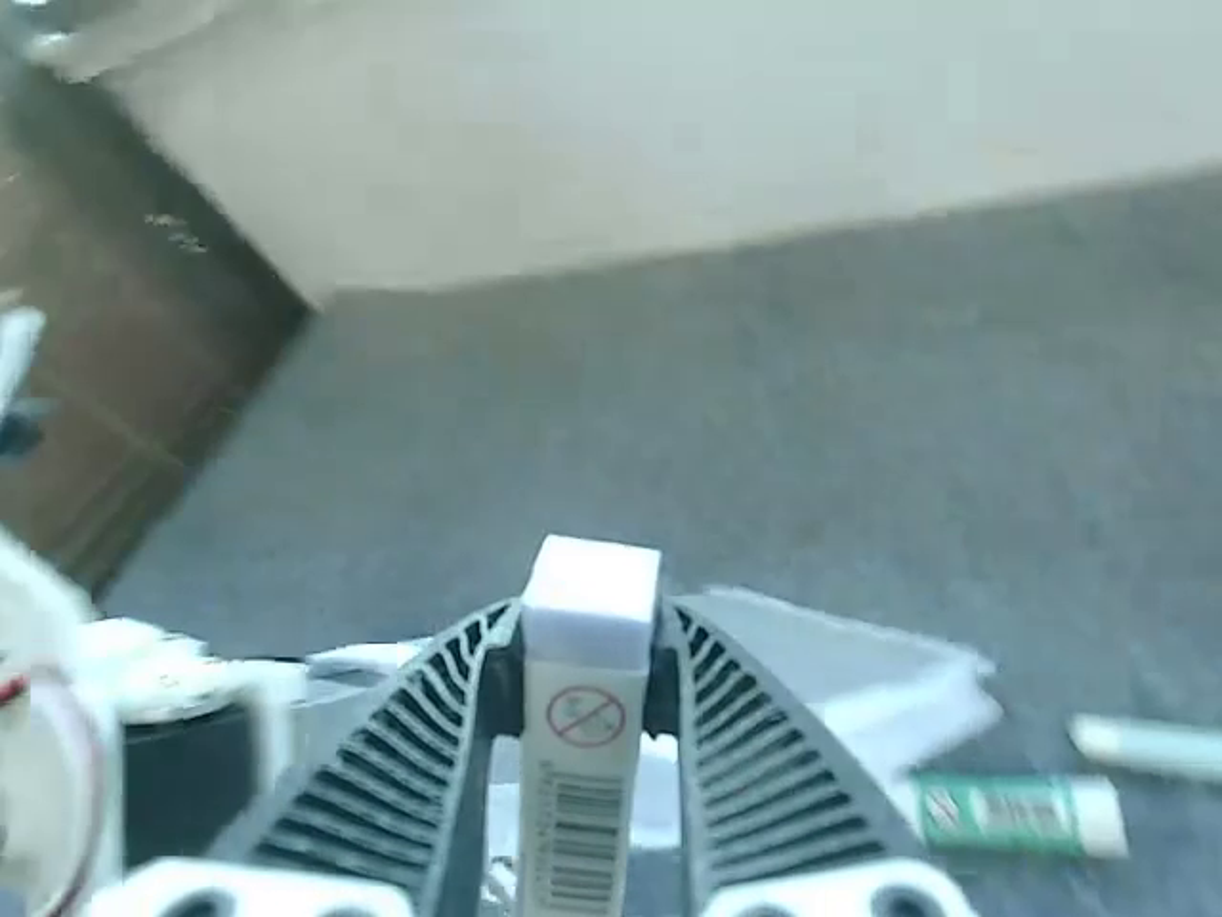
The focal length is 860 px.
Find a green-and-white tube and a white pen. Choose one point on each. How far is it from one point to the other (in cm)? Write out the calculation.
Green-and-white tube: at (1016, 810), depth ≈ 27.4 cm
White pen: at (1148, 746), depth ≈ 27.8 cm
Gap in the image plane ≈ 4.8 cm
Depth gap = 27.8 - 27.4 = 0.4 cm
Distance = sqrt(gap in the image plane^2 + depth gap^2) = sqrt(4.8^2 + 0.4^2) = 4.8 cm
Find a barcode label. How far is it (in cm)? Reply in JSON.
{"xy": [581, 826], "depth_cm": 13.4}
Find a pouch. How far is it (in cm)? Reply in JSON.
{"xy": [841, 660], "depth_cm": 35.0}
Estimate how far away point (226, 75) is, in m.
0.624
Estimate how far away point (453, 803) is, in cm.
8.9
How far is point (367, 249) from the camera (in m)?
0.731
